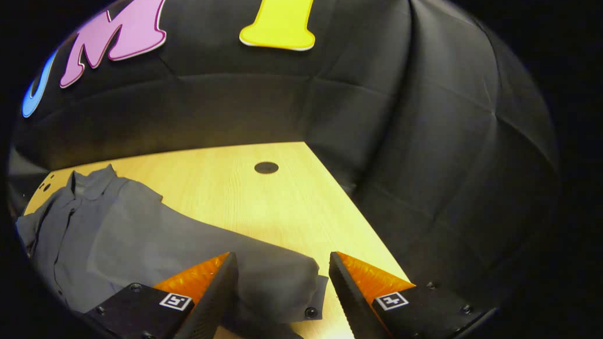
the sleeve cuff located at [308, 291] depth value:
152 mm.
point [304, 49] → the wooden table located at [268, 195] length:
366 mm.
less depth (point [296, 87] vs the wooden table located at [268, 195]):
The wooden table located at [268, 195].
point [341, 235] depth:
248 mm.
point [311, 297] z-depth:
149 mm.
